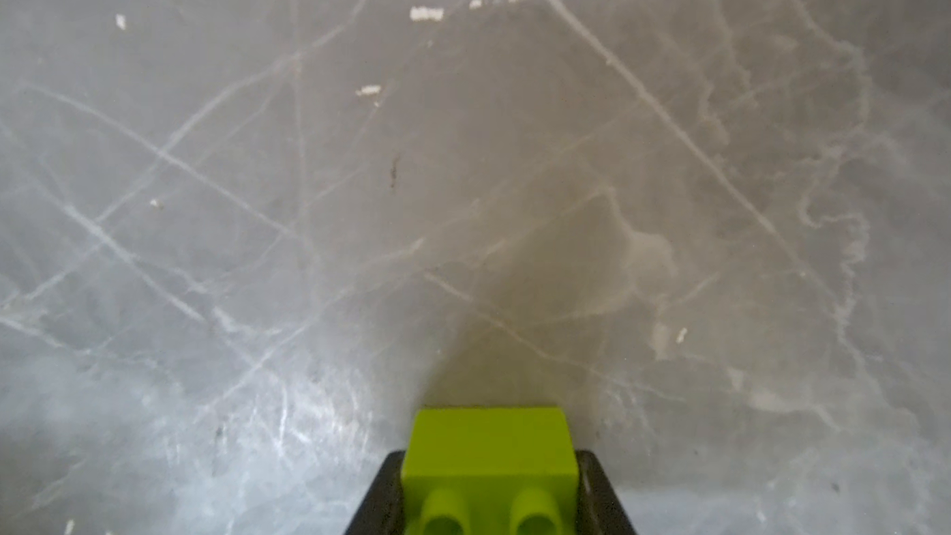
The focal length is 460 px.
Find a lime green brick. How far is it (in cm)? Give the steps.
Position in the image: (489, 475)
Endpoints: (405, 515), (575, 515)
Apparent span = 575 - 405 = 170 px
True span ~ 3.0 cm
Depth = focal length * true span / apparent span = 460 * 3.0 / 170 = 8.1 cm
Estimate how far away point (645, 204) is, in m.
0.095
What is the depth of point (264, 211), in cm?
9.5
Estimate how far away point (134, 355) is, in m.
0.100
